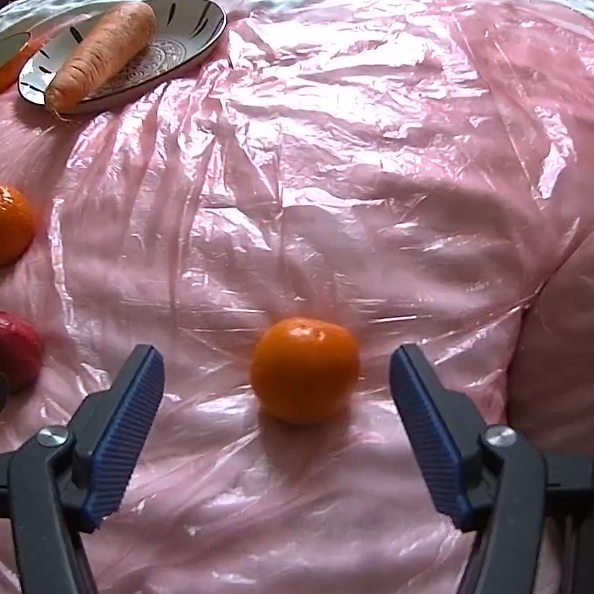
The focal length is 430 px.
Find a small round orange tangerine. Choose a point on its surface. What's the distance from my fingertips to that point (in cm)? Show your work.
Where the fingertips would meet: pixel (280, 357), depth ≈ 12.9 cm
Small round orange tangerine: pixel (304, 369), depth ≈ 13.2 cm
Ahead = object depth - fingertip depth = 13.2 - 12.9 = 0.3 cm
Right of the fingertips ≈ 0.8 cm
Down from the fingertips ≈ 0.5 cm
Total distance = sqrt(ahead^2 + right^2 + down^2) = sqrt(0.3^2 + 0.8^2 + 0.5^2) = 1.0 cm
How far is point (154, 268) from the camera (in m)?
0.180
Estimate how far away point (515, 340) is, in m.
0.156
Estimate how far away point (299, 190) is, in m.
0.198
